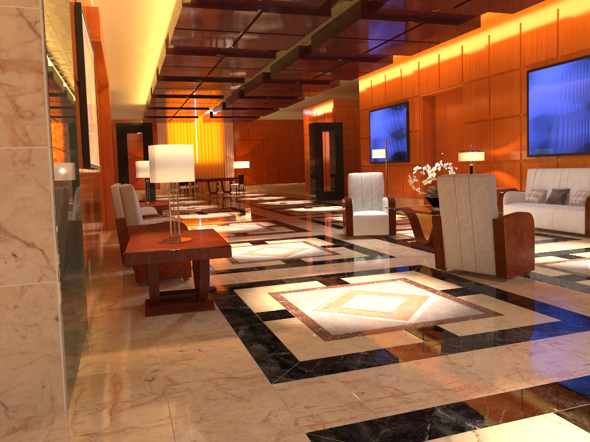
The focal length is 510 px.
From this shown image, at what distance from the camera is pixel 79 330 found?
296 cm

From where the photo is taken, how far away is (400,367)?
269cm

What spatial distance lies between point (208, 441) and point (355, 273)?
3.22 m

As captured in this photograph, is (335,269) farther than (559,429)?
Yes

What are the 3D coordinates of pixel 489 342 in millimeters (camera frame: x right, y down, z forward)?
(1150, 841, 3019)

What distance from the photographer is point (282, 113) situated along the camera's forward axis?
27.8 meters

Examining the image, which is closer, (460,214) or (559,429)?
(559,429)

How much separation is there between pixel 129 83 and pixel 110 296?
14599 mm

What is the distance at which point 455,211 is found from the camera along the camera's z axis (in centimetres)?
474

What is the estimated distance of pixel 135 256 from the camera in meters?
3.43

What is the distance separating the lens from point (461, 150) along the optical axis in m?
11.0

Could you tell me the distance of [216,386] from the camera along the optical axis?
8.29 feet

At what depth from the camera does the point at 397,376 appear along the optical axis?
2.58m

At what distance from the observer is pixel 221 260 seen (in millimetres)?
6037

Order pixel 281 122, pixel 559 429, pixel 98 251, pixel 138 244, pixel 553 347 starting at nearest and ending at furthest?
pixel 559 429, pixel 553 347, pixel 138 244, pixel 98 251, pixel 281 122

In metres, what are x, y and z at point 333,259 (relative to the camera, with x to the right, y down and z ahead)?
(0.45, 0.68, 5.88)

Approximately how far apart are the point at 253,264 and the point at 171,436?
370 cm

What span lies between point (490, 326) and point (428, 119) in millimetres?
9156

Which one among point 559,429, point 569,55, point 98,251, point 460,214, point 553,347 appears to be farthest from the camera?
point 569,55

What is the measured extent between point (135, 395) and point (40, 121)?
4.42 ft

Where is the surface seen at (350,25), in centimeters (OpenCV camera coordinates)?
(87, -278, 806)

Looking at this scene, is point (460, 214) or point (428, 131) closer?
point (460, 214)

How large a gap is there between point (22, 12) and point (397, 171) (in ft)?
37.4
